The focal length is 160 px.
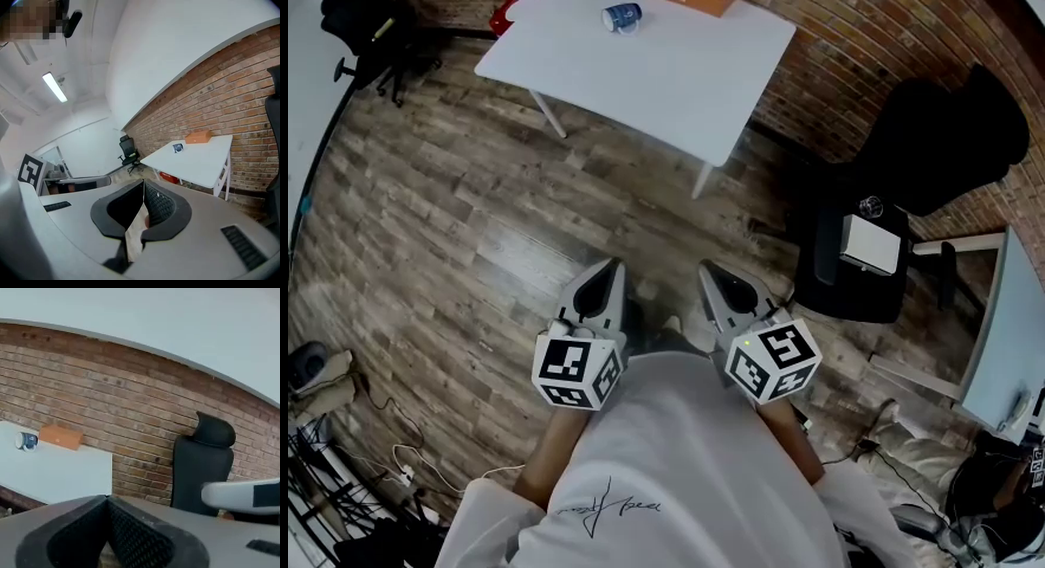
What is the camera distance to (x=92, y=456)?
0.830 meters

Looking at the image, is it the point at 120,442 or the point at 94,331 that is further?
the point at 120,442

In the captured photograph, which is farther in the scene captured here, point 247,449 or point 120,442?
point 247,449

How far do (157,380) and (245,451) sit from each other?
2.878 ft

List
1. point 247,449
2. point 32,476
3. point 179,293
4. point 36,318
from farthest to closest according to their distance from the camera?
point 247,449 > point 179,293 > point 36,318 > point 32,476

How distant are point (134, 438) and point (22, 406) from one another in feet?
2.530

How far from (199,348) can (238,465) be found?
908 mm

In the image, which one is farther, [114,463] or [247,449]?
[247,449]

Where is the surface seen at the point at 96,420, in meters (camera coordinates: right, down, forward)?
(-0.269, -0.045, 0.945)

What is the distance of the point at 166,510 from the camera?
0.317ft

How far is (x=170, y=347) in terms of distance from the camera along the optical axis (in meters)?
0.824

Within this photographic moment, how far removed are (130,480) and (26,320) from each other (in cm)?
120.7

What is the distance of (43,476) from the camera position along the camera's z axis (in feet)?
1.570

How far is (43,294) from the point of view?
0.638 meters

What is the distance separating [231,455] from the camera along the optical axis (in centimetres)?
98.5

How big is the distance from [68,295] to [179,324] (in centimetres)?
65.8

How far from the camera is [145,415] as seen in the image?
0.996 metres

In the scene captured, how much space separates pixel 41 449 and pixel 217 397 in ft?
3.711

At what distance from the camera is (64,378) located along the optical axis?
0.873m

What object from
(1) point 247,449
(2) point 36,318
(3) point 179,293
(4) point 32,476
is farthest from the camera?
(1) point 247,449

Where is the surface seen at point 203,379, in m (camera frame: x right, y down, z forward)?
(0.425, -0.313, 1.033)

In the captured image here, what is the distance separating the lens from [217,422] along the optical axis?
35.09 inches

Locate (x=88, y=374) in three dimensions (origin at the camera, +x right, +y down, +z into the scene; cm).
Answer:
(-30.5, -33.0, 89.7)
